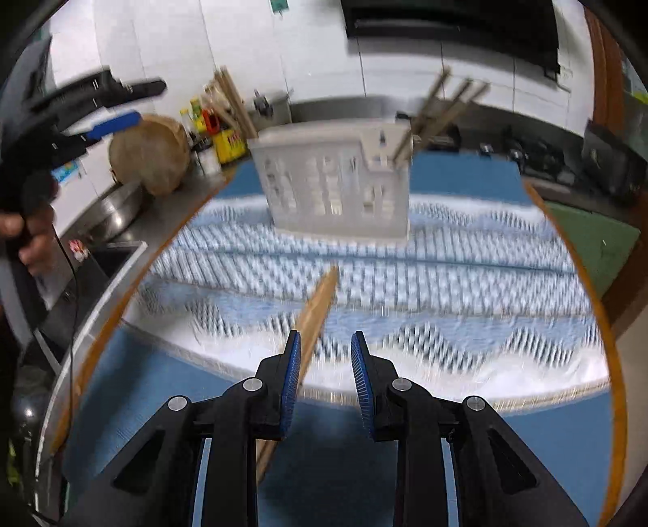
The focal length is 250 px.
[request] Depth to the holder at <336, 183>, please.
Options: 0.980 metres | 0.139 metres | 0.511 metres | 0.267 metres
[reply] 0.267 metres
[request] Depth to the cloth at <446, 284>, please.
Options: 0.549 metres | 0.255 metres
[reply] 0.255 metres
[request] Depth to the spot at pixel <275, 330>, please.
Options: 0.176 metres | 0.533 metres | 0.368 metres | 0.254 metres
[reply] 0.254 metres
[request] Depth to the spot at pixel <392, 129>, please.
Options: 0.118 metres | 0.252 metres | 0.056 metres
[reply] 0.252 metres
